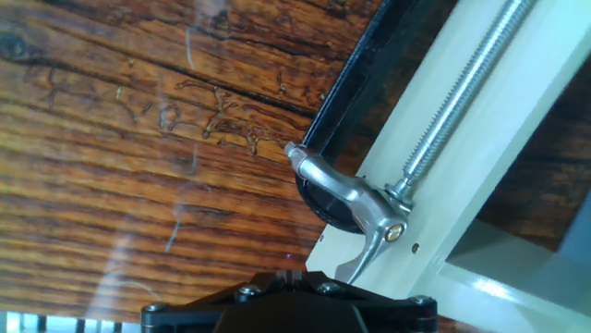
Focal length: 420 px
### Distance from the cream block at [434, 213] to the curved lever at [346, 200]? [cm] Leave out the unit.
6.8

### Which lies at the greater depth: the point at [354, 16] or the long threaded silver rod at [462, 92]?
point at [354, 16]

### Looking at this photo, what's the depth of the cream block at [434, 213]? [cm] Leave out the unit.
30.4

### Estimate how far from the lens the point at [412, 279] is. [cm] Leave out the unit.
29.8

